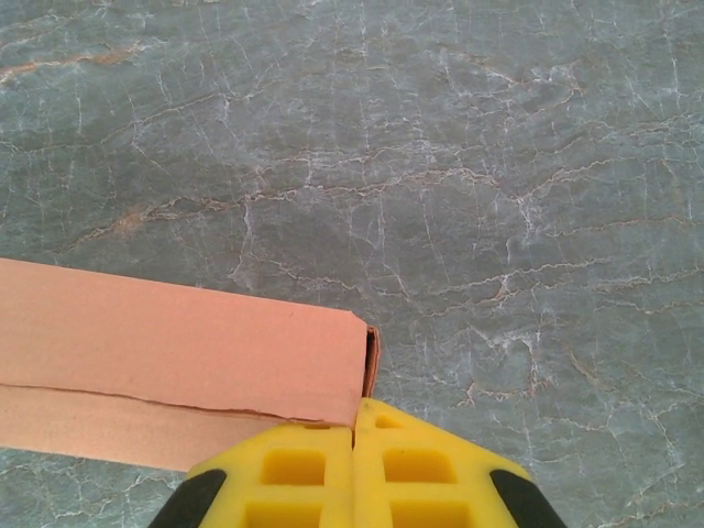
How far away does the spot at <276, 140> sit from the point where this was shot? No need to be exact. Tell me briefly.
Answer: The range from the camera to the spot at <276, 140> is 0.23 metres.
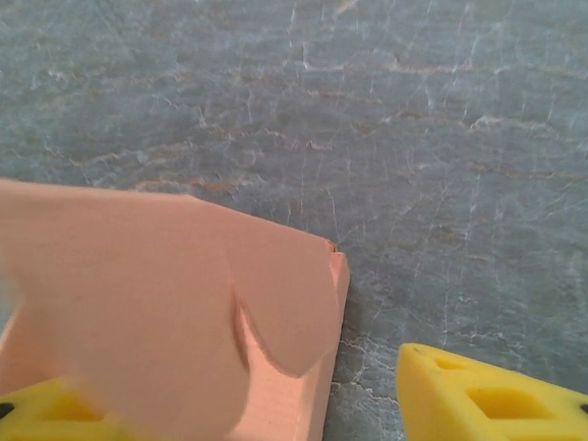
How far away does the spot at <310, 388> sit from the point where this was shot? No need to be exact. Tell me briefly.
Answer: The range from the camera to the spot at <310, 388> is 0.15 metres.
